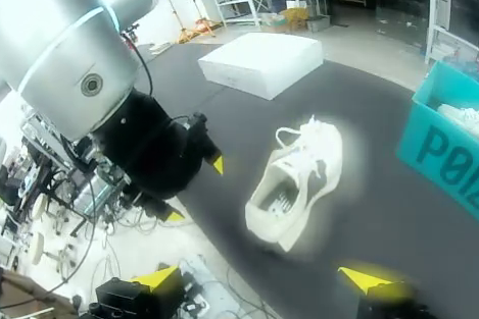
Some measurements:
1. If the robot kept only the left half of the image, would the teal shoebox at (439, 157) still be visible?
no
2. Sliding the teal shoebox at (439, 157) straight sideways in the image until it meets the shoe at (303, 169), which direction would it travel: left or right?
left
